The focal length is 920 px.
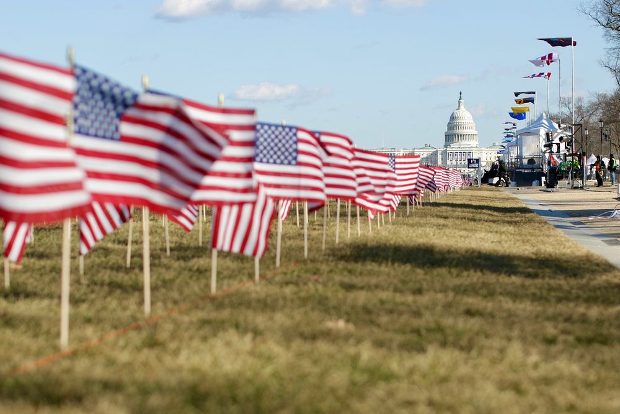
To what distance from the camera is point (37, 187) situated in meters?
6.00

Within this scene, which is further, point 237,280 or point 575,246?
point 575,246

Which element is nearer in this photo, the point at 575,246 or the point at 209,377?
the point at 209,377

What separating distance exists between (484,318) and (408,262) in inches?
171

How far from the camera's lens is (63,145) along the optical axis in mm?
6180

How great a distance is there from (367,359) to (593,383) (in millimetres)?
1461

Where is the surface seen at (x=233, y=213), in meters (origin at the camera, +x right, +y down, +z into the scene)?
(-0.82, 0.07, 9.84)

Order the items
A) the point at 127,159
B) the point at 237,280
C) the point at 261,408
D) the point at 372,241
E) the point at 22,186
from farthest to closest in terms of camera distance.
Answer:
1. the point at 372,241
2. the point at 237,280
3. the point at 127,159
4. the point at 22,186
5. the point at 261,408

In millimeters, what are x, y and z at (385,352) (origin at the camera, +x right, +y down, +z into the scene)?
(525, 1007, 6328)

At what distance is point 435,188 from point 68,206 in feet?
103

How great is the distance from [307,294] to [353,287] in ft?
2.88

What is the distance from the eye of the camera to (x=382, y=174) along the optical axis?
18.3 m

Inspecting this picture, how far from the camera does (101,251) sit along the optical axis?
13.5 meters

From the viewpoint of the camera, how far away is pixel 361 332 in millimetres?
7043

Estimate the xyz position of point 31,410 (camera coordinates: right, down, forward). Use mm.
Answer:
(-1402, 1025, 4617)

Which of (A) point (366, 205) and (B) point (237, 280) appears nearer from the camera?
(B) point (237, 280)

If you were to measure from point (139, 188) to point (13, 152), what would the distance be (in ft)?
4.94

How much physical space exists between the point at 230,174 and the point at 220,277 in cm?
164

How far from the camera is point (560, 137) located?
69.0m

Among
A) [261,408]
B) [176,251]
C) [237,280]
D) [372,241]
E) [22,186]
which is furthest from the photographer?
[372,241]

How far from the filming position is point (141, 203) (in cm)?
728

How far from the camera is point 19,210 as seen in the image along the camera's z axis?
19.5 feet

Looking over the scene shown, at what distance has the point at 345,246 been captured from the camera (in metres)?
14.9
